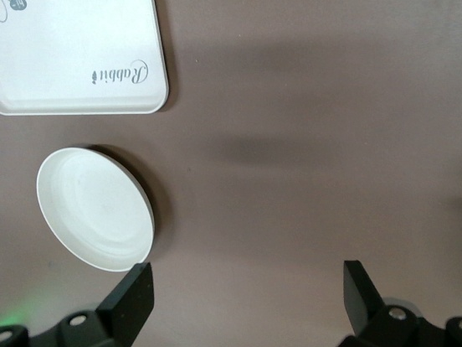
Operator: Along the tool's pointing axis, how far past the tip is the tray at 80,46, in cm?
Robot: 25.3 centimetres
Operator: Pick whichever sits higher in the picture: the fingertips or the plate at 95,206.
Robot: The plate at 95,206
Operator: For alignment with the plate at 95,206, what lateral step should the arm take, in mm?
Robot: Left 247 millimetres
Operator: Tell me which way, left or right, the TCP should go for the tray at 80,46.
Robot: Left
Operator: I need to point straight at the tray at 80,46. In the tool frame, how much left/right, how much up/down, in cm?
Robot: Left 22.0 centimetres, up 15.8 centimetres
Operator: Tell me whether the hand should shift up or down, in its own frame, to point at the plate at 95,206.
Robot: Down
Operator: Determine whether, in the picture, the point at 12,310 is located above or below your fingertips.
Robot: Below
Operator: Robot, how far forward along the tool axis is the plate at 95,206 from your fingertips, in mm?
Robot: 316 millimetres
